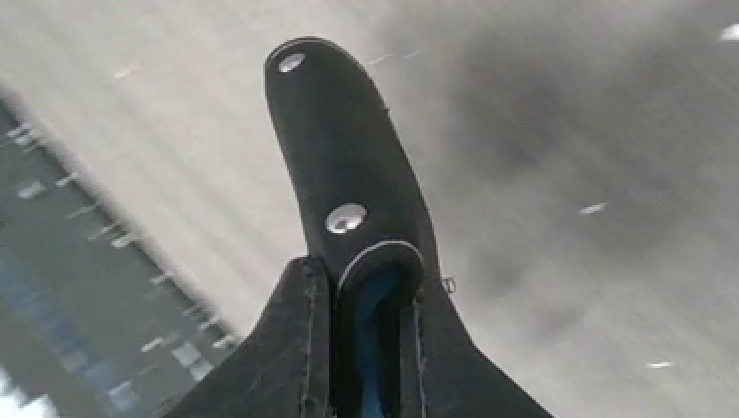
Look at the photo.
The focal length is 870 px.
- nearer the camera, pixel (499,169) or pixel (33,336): pixel (499,169)
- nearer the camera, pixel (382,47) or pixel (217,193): pixel (382,47)
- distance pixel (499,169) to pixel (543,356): 2.3 inches
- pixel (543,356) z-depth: 10.5 inches
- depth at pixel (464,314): 10.8 inches
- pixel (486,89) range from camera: 9.9 inches
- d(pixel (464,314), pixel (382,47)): 3.4 inches
